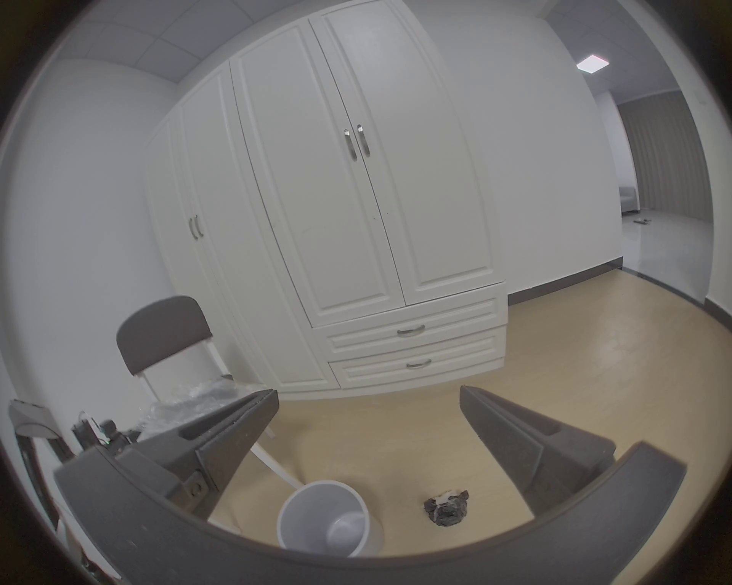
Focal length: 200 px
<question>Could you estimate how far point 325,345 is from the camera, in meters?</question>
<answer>0.836 m</answer>
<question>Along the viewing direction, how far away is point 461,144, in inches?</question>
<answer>20.4 in</answer>
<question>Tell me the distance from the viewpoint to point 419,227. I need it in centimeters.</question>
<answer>63.5 cm</answer>
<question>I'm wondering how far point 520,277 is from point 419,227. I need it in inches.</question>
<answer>40.8 in</answer>
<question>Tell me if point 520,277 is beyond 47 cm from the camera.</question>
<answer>Yes</answer>
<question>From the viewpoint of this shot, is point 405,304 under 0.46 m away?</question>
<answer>No</answer>
